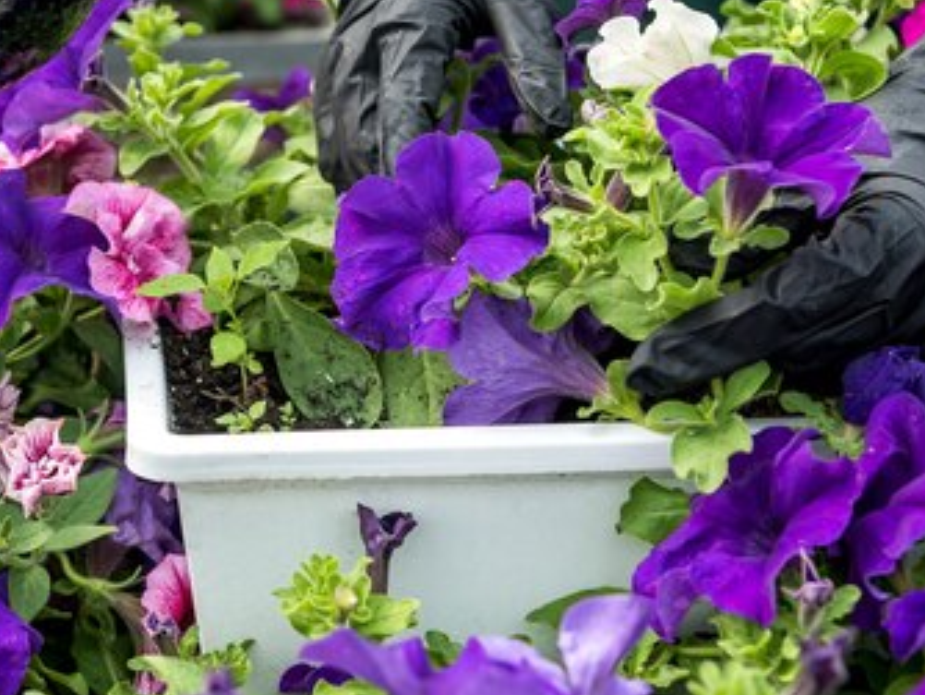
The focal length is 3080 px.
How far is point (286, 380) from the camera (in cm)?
113.9
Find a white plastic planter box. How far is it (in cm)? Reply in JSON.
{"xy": [433, 474], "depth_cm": 104.8}
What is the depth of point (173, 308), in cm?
116.4
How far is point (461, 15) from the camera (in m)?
1.25
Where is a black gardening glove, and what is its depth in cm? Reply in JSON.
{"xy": [895, 222], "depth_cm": 105.5}
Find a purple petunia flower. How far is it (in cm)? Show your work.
Pixel: (762, 134)
Edges: (654, 109), (884, 153)
Size in the image = √((884 - 654)² + (153 - 109)²) = 234 px
Physical size ≈ 7.8 cm
Distance = focal length × physical size / size in the image = 3080 × 7.8 / 234 = 102.7 cm
